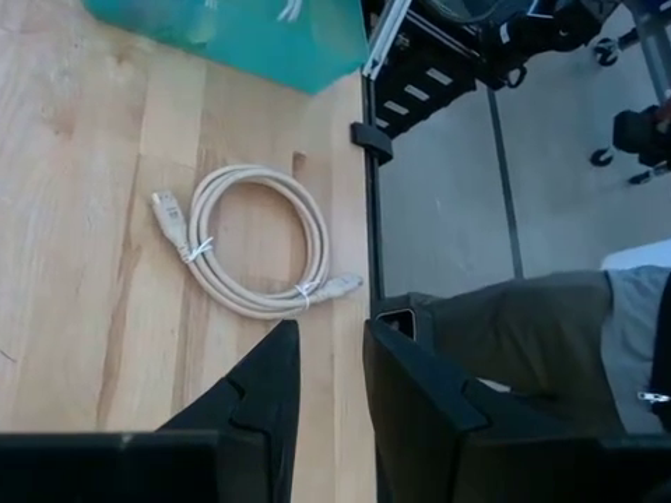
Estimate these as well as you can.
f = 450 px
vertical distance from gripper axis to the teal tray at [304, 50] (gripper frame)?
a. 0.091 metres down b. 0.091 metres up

b

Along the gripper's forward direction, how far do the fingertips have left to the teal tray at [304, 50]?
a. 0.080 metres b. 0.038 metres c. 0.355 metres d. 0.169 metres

c

